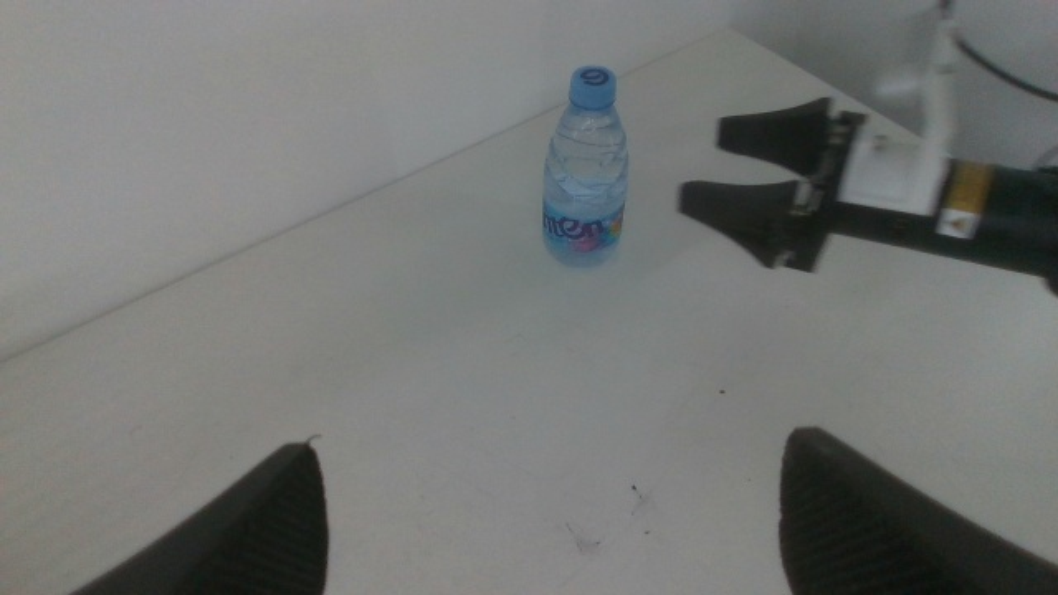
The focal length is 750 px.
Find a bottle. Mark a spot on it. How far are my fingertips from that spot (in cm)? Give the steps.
Where the fingertips would meet: pixel (553, 492), depth: about 11.9 cm
Bottle: pixel (586, 166), depth: about 54.2 cm
Ahead = object depth - fingertip depth = 54.2 - 11.9 = 42.3 cm
Right of the fingertips: about 3.7 cm
Down from the fingertips: about -12.6 cm
Distance = sqrt(ahead^2 + right^2 + down^2) = sqrt(42.3^2 + 3.7^2 + (-12.6)^2) = 44.3 cm
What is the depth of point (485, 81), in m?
0.689
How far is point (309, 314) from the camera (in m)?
0.592
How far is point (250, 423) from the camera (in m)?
0.529
